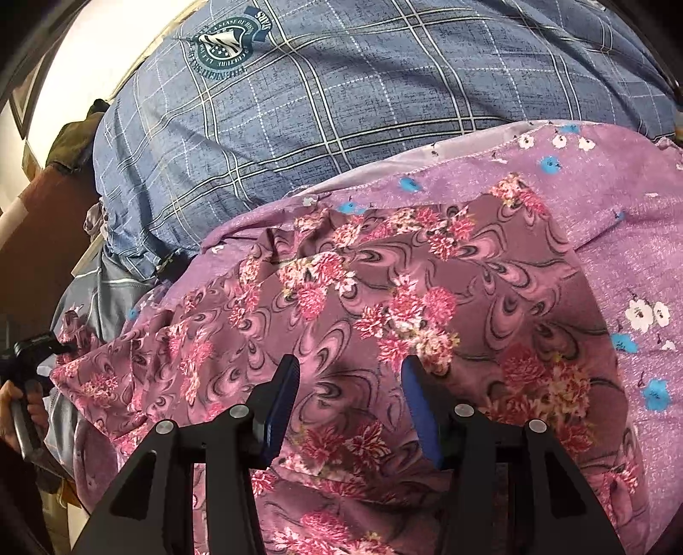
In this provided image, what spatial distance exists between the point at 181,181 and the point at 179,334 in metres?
0.26

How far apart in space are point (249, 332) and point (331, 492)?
13.3 centimetres

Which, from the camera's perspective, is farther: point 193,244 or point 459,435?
point 193,244

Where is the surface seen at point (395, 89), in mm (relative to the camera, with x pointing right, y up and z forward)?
(54, 221, 222)

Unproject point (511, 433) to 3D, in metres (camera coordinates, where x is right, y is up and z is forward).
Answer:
(0.051, -0.043, 0.061)

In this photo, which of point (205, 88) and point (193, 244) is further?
point (193, 244)

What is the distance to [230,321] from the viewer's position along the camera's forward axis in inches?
8.36

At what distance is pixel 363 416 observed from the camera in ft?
0.40

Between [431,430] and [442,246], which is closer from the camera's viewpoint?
[431,430]

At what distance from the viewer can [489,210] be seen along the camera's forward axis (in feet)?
0.51

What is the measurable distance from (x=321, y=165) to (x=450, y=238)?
194mm

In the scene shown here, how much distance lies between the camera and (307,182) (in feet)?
0.99

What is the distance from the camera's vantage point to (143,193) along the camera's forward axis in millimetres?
361

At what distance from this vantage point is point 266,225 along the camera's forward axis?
0.962 feet

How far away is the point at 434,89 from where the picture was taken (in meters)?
0.21

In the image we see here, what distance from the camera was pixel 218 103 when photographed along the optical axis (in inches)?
10.44

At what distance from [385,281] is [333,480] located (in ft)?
0.40
